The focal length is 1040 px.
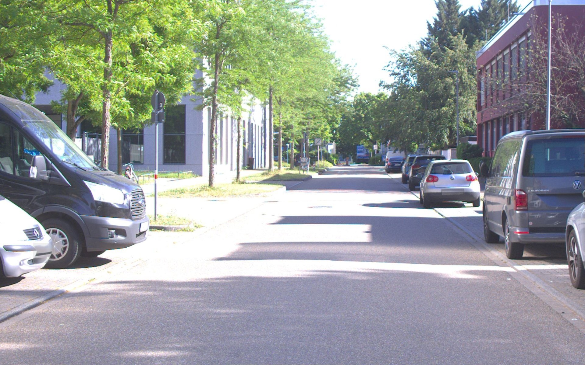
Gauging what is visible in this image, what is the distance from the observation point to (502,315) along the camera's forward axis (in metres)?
10.3

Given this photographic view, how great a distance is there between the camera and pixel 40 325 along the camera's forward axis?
948 centimetres

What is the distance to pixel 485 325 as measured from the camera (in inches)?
382

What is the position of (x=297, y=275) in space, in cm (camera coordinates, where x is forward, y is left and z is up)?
(1321, -9, -121)

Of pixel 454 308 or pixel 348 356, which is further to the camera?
pixel 454 308

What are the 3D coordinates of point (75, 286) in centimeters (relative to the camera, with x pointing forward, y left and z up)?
(1218, 251, -125)

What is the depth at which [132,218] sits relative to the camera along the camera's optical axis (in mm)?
14442

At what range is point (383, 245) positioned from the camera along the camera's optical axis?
17671 mm

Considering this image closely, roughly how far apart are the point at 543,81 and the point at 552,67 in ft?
2.52

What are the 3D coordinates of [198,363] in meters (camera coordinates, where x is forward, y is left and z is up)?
(7.68, 0.68, -1.35)

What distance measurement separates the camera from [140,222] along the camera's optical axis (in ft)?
47.4

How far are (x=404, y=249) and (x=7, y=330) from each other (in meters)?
8.81

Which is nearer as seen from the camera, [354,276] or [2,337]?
[2,337]

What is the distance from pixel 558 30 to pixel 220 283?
3903 centimetres

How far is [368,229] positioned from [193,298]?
10.5 m

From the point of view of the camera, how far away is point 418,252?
1654 cm

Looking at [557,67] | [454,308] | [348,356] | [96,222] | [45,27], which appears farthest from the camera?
[557,67]

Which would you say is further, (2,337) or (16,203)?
(16,203)

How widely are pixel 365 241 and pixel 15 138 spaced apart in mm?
6186

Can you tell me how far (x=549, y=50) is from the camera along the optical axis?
1900 inches

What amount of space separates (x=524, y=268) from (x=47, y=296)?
6.85m

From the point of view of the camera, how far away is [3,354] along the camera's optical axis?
815cm

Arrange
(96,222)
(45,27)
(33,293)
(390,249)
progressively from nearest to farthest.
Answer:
(33,293)
(96,222)
(390,249)
(45,27)
